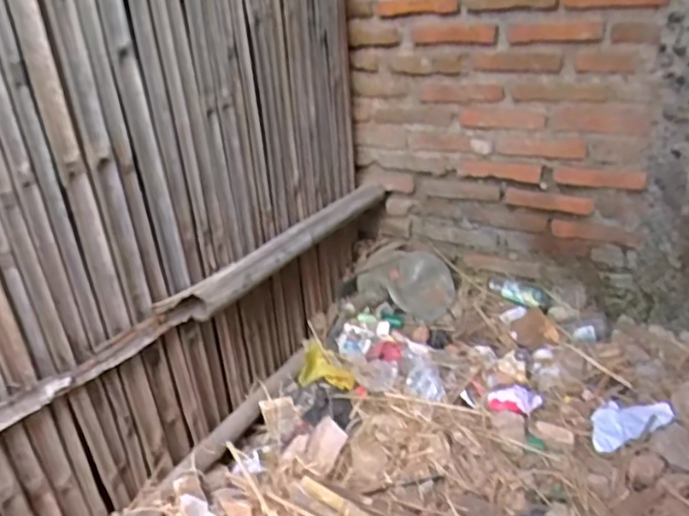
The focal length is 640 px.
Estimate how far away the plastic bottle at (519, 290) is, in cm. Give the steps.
Edge pixels: (489, 281), (550, 304)
Real size ≈ 16.8 cm
Size in the image = √((550 - 489)² + (304 - 281)²) = 65 px
Depth = focal length × real size / size in the image = 640 × 16.8 / 65 = 165.4 cm
